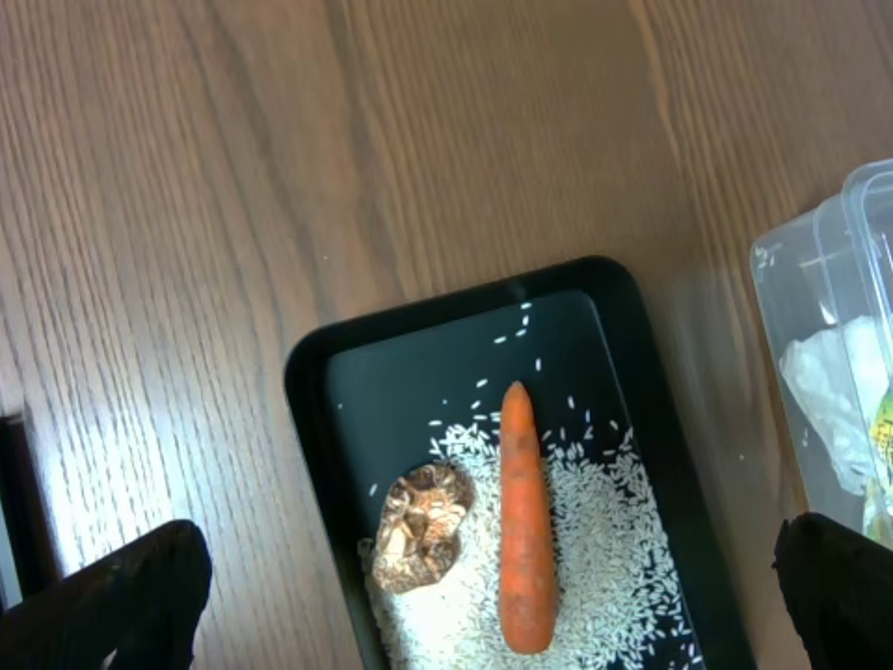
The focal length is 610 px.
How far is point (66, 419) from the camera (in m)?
0.29
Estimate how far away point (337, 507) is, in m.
0.31
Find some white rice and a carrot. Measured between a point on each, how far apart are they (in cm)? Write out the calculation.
White rice: pixel (616, 577), depth ≈ 33.9 cm
Carrot: pixel (525, 536), depth ≈ 30.9 cm
Offset across the image ≈ 6.2 cm
Depth offset = 33.9 - 30.9 = 3.0 cm
Distance = sqrt(offset across the image^2 + depth offset^2) = sqrt(6.2^2 + 3.0^2) = 6.9 cm
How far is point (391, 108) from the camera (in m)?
0.34
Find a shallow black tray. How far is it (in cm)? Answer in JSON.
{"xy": [386, 371], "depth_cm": 32.4}
